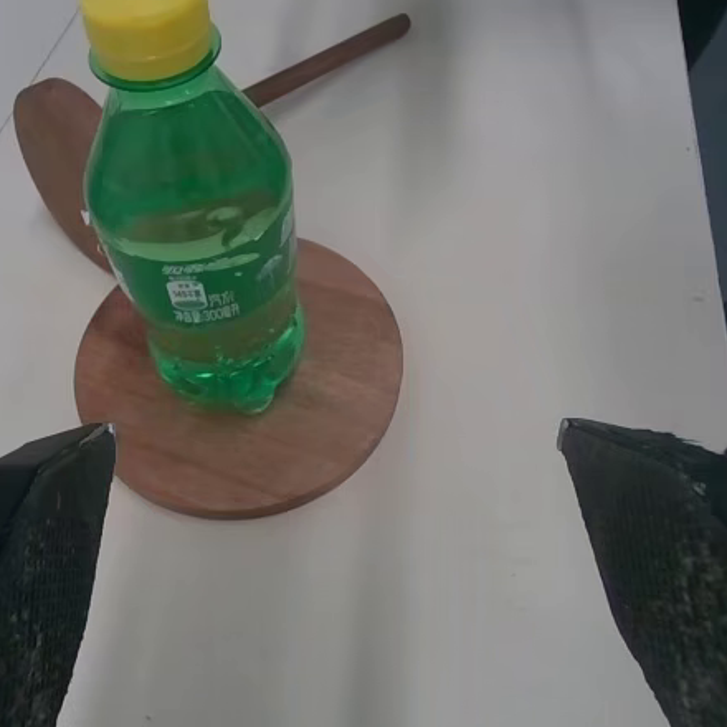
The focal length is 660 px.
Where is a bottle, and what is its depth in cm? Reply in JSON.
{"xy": [192, 235], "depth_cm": 18.1}
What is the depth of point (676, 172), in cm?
32.8
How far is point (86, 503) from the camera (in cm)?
8.9
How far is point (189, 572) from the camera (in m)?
0.247
